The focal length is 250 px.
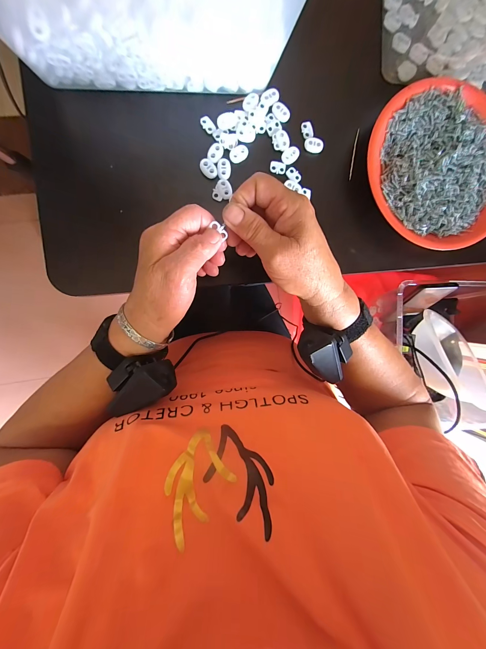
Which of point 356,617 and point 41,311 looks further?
point 41,311

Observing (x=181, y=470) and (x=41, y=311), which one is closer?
(x=181, y=470)

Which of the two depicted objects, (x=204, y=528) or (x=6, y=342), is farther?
(x=6, y=342)

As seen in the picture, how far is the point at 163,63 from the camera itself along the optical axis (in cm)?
24.5

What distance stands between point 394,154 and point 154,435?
406 mm

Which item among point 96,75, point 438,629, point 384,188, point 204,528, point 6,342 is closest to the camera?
point 438,629

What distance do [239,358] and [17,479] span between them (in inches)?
9.38

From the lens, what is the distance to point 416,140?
0.298m

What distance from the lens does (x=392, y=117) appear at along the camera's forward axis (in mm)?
290

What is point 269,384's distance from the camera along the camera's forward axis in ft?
0.844

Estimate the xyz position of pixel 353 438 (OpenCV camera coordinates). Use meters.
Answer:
(0.085, 0.087, 0.190)

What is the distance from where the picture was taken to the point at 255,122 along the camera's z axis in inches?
11.40

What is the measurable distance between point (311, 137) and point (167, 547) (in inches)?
16.13

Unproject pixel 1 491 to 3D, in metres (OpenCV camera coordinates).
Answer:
(-0.179, 0.124, 0.184)

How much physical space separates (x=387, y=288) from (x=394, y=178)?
1.199 ft

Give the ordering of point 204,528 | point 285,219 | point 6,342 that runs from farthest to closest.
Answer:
point 6,342, point 285,219, point 204,528

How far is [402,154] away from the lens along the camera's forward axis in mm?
303

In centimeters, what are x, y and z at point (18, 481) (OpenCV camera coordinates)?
(-17.2, 12.0, 18.9)

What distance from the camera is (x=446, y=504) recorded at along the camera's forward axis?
0.167m

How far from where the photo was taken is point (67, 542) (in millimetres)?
150

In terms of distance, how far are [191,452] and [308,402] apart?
107 millimetres

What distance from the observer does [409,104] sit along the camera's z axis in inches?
11.37

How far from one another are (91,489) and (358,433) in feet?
0.661
